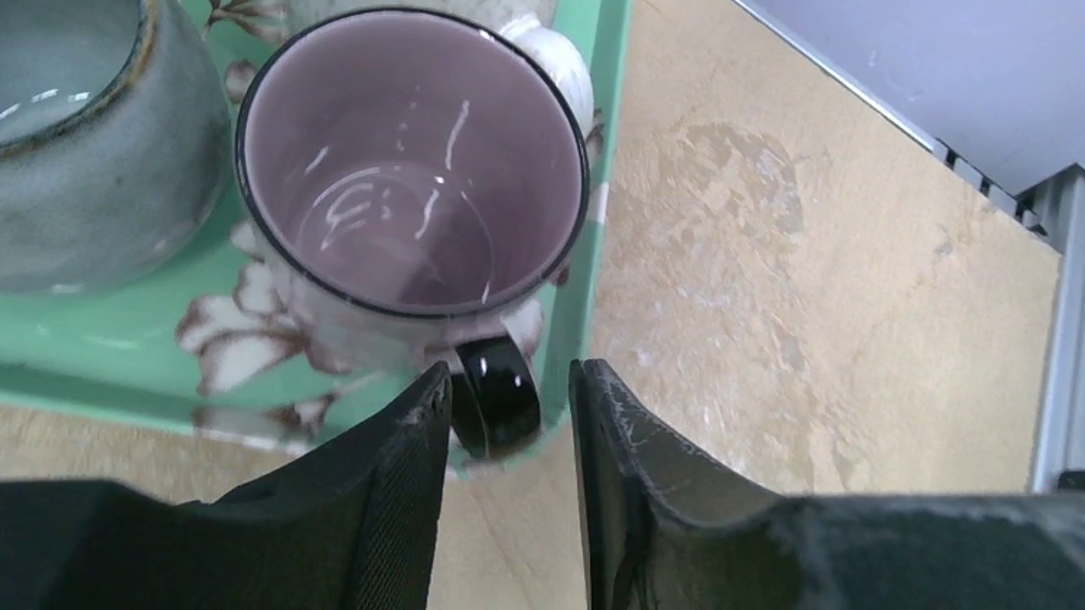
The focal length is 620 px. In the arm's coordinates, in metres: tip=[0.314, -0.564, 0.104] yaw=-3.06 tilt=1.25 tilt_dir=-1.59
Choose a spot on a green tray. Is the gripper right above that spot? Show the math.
Green tray: pixel (78, 351)
Where the gripper would land: (516, 381)
Offset right in the picture ≈ -0.122 m
Offset up in the picture ≈ 0.016 m
Picture right, in the arm's axes = (cos(yaw), sin(yaw)) = (cos(-3.06), sin(-3.06)) = (-0.997, -0.082)
Picture up, in the arm's axes = (-sin(yaw), cos(yaw)) = (0.082, -0.997)
Move = offset right × picture right + offset up × picture up = -0.122 × (-0.997, -0.082) + 0.016 × (0.082, -0.997) = (0.123, -0.006) m
New position = tip + move = (0.314, -0.564) + (0.123, -0.006) = (0.437, -0.570) m
Length of the move = √(0.123² + (-0.006)²) = 0.123 m
Lined up (within 0.02 m)? 0.123 ≥ 0.02, so no
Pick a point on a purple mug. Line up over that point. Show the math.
Purple mug: pixel (411, 178)
Where the gripper would land: (516, 381)
Offset right in the picture ≈ -0.029 m
Offset up in the picture ≈ 0.076 m
Picture right, in the arm's axes = (cos(yaw), sin(yaw)) = (cos(-3.06), sin(-3.06)) = (-0.997, -0.082)
Picture up, in the arm's axes = (-sin(yaw), cos(yaw)) = (0.082, -0.997)
Move = offset right × picture right + offset up × picture up = -0.029 × (-0.997, -0.082) + 0.076 × (0.082, -0.997) = (0.035, -0.073) m
New position = tip + move = (0.314, -0.564) + (0.035, -0.073) = (0.349, -0.637) m
Length of the move = √(0.035² + (-0.073)²) = 0.081 m
Lined up before moving (within 0.02 m)? 0.081 ≥ 0.02, so no
